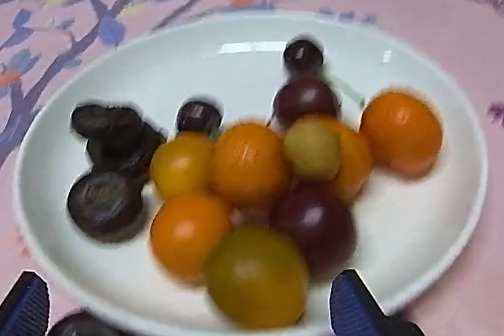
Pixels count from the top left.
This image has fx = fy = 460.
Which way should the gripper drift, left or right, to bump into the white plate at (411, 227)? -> right
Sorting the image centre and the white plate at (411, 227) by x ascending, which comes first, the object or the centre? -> the centre
